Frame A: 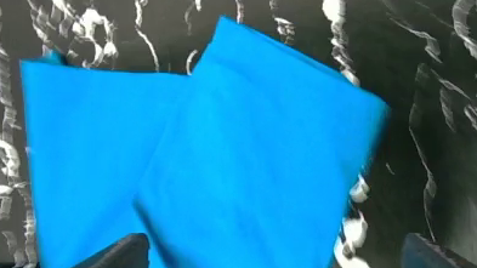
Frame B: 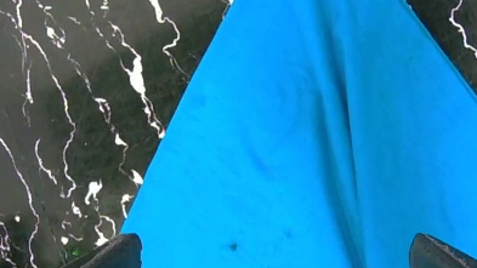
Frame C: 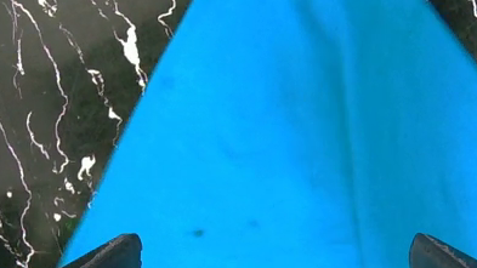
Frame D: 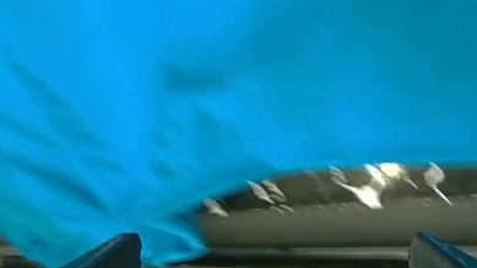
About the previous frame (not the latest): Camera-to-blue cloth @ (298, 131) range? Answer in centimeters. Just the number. 33.6
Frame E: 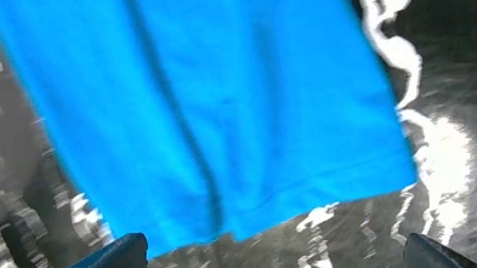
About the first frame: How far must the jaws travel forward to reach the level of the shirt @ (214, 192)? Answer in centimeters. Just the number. 13.4
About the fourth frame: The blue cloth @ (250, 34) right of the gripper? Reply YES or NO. NO.
